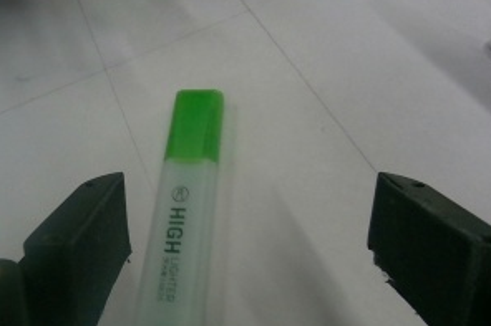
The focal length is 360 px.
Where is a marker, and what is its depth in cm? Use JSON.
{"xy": [170, 325], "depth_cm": 12.3}
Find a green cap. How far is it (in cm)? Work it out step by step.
Location: (196, 123)
Opposite edges: (172, 122), (221, 127)
Apparent span = sqrt((221 - 172)^2 + (127 - 122)^2) = 49 px
Physical span: about 2.3 cm
Distance from the camera = focal length * physical span / apparent span = 360 * 2.3 / 49 = 16.9 cm
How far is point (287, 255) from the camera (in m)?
0.144
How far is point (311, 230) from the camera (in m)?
0.147
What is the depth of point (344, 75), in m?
0.183
